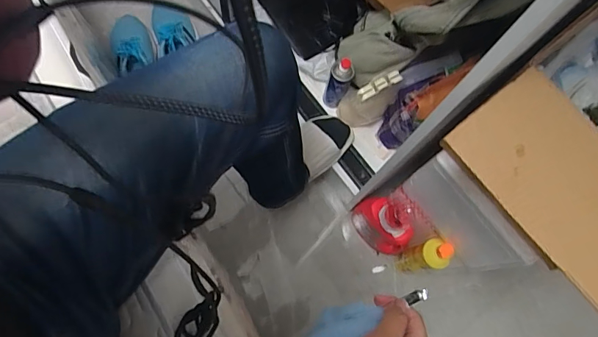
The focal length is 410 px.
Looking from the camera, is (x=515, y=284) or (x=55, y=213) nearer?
(x=55, y=213)

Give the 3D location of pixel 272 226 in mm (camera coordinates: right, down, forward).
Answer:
(-68, 146, 1052)

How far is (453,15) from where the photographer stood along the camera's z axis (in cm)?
65.8

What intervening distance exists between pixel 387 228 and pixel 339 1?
22.63 inches

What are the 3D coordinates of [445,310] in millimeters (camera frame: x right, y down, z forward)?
(357, 345, 1011)

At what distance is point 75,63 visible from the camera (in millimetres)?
618

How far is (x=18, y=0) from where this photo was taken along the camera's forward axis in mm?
219

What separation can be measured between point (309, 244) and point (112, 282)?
25.66 inches

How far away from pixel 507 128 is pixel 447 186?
0.257 metres

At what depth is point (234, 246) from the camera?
971 mm

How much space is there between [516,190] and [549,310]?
30.55 inches

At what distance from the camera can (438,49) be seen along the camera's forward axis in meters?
0.795

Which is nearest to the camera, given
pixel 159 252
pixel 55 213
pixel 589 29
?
pixel 55 213

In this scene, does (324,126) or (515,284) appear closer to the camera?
(324,126)

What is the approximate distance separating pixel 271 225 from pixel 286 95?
61.3cm

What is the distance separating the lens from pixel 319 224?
1072mm

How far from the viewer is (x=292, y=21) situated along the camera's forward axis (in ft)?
3.422

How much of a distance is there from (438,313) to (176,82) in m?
0.858

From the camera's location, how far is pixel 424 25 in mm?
692

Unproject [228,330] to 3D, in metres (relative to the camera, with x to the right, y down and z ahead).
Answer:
(-0.089, 0.204, 0.526)

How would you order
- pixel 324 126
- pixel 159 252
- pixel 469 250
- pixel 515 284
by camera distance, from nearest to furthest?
pixel 159 252 < pixel 469 250 < pixel 324 126 < pixel 515 284

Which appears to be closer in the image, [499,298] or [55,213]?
[55,213]

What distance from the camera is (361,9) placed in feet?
3.355
